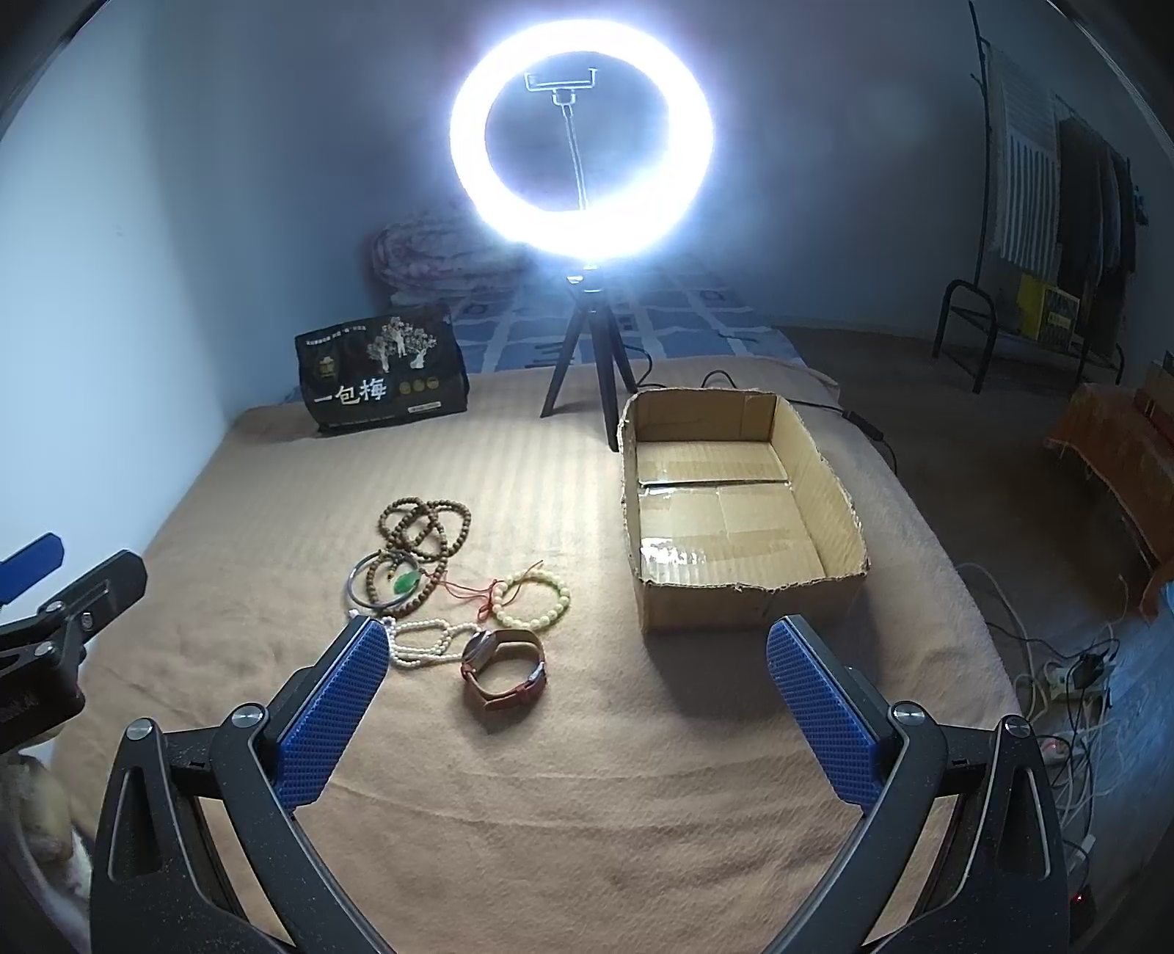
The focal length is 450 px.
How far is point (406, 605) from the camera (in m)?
0.340
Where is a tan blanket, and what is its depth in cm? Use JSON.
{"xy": [658, 806], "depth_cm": 21.4}
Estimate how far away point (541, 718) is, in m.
0.269
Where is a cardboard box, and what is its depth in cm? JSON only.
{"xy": [739, 521], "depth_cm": 38.5}
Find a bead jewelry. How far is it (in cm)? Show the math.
Location: (532, 574)
Edges: (494, 616), (567, 586)
Size in pixels = √((567 - 494)² + (616 - 586)²) = 79 px
Actual size ≈ 6.1 cm
Depth = focal length · actual size / size in pixels = 450 · 6.1 / 79 = 34.7 cm
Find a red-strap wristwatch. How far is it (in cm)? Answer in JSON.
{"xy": [483, 647], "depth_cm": 29.6}
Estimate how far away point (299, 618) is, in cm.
33.8
